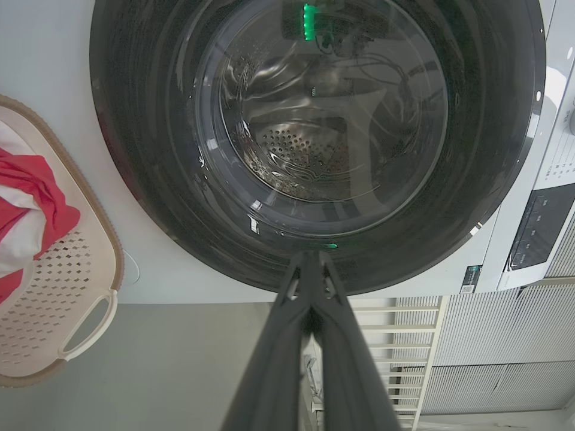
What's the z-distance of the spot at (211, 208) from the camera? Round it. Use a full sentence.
Relative to the camera, the spot at (211, 208) sits at a depth of 0.41 m.
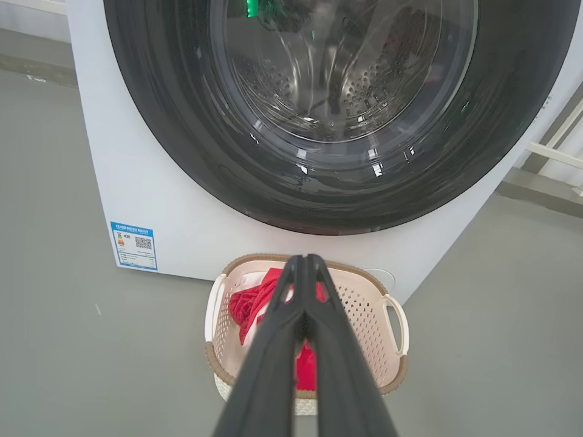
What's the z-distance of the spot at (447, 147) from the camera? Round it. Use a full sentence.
Relative to the camera, the spot at (447, 147) sits at a depth of 0.37 m.
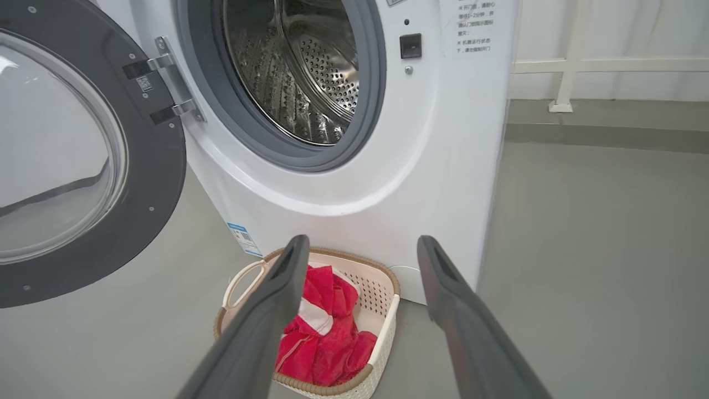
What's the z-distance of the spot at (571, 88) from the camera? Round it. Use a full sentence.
Relative to the camera, the spot at (571, 88) sits at a depth of 0.88 m.
